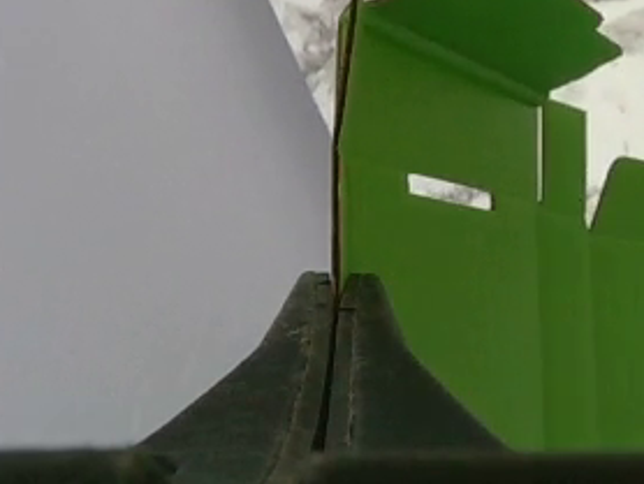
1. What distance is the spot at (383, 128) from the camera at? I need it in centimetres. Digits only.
16.2
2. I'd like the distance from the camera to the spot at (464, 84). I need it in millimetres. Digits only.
182
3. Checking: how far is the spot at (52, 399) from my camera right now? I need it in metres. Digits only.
0.630
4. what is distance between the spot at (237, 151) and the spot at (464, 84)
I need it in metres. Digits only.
0.516
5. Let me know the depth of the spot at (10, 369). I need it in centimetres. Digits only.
62.3
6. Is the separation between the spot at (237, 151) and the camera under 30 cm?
No
